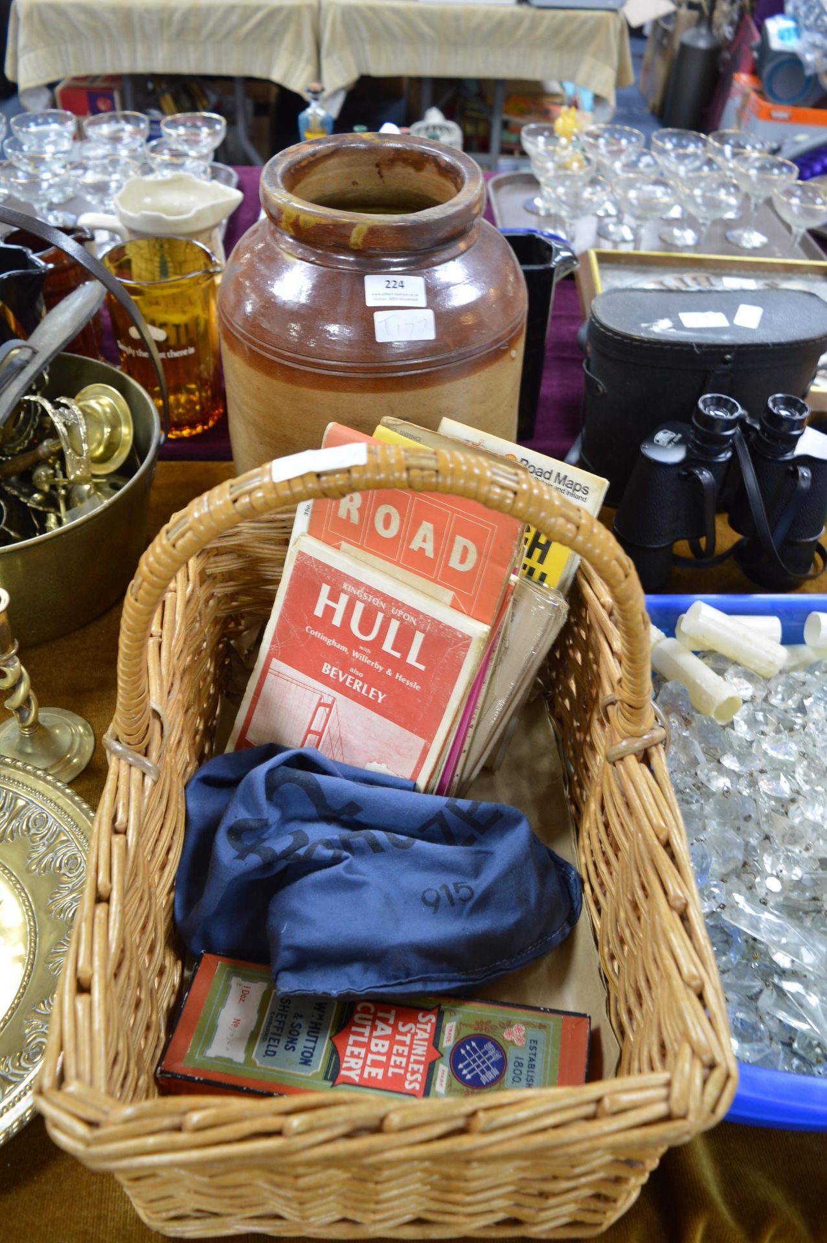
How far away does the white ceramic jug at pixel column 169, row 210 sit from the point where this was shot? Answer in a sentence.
The z-distance from the camera to the white ceramic jug at pixel column 169, row 210 is 105.8 cm.
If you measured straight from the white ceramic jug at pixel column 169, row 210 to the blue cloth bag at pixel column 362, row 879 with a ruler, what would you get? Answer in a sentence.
The actual distance between the white ceramic jug at pixel column 169, row 210 and the blue cloth bag at pixel column 362, row 879 is close to 63.6 cm.
